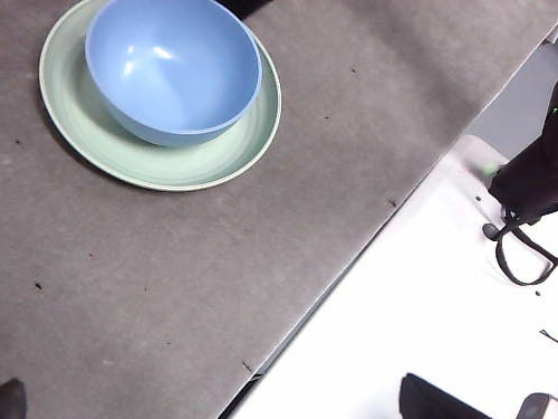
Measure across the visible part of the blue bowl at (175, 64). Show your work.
Actual size ≈ 13.8 cm
Edges: (92, 73), (261, 73)
Apparent size = 261 - 92 = 169 px
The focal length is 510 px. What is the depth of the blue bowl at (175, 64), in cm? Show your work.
Distance from the camera = focal length · actual size / apparent size = 510 · 13.8 / 169 = 41.6 cm
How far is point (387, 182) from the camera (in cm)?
48.4
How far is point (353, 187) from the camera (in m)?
0.470
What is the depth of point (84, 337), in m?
0.347
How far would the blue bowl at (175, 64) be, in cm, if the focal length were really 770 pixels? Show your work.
Distance from the camera = focal length · actual size / apparent size = 770 · 13.8 / 169 = 62.9 cm
